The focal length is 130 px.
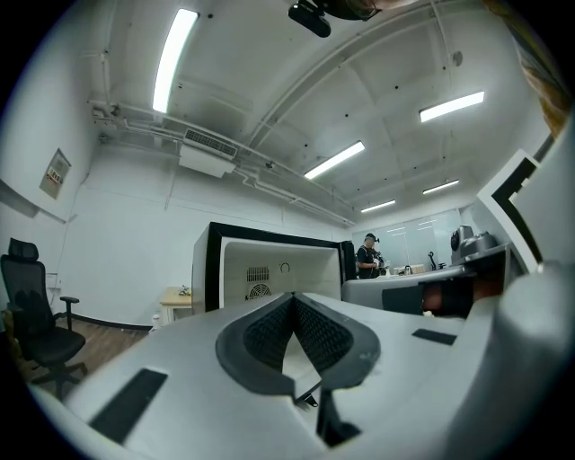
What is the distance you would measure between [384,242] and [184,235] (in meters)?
5.699

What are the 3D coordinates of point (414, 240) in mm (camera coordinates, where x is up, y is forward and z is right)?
(-383, 3547, 4208)

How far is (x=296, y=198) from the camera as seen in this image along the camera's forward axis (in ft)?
10.292

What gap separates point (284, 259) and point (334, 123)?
8.876 feet

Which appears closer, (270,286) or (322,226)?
(270,286)

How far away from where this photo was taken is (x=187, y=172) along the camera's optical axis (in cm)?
205.3

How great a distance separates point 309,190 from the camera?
12.605 feet

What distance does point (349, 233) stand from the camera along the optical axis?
5.604 m

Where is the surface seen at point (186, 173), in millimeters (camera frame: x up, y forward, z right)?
(1013, 2041, -1870)

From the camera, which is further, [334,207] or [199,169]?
[334,207]

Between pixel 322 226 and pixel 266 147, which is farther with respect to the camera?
pixel 322 226

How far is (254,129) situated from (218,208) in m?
1.553

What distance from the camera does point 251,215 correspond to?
281.8cm

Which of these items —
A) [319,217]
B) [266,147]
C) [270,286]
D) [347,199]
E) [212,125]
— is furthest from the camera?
[347,199]

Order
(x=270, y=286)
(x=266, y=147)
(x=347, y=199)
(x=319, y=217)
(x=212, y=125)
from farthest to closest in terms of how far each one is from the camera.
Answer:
(x=347, y=199) > (x=319, y=217) > (x=266, y=147) > (x=212, y=125) > (x=270, y=286)

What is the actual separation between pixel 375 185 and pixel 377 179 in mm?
392

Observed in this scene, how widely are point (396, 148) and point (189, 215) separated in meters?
4.611

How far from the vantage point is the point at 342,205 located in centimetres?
506.5

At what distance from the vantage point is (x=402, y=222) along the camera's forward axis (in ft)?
13.022

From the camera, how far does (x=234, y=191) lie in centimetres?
266.1

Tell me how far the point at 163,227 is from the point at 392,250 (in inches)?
239.67

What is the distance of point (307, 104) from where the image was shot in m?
1.714

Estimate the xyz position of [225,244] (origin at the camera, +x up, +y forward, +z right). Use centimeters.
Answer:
(-2.6, 20.7, -10.3)
